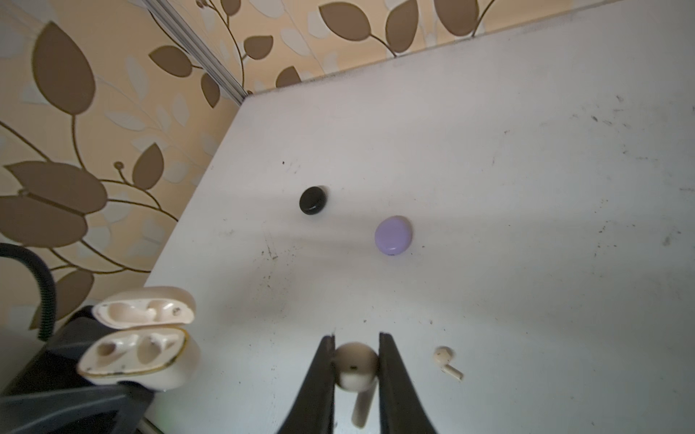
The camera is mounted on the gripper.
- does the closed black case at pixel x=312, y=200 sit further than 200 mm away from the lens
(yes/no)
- Yes.
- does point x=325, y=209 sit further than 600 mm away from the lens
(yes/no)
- No.
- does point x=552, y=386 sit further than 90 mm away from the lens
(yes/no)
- Yes.
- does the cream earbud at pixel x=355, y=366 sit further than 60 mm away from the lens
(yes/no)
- Yes.
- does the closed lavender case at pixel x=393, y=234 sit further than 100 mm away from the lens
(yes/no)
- Yes.
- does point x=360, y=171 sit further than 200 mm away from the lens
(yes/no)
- Yes.
